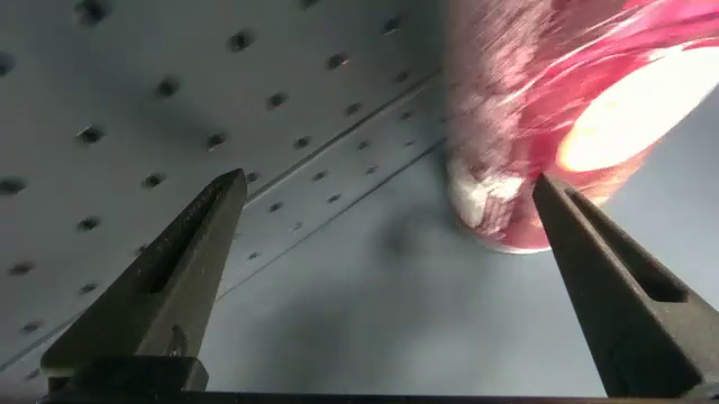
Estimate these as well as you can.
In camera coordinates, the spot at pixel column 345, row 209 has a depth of 20.0 cm.
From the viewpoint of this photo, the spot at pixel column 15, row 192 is 10.1 cm away.
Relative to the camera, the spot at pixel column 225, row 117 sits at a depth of 12.1 cm.
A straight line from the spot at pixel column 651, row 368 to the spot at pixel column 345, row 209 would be 14.6 cm long.
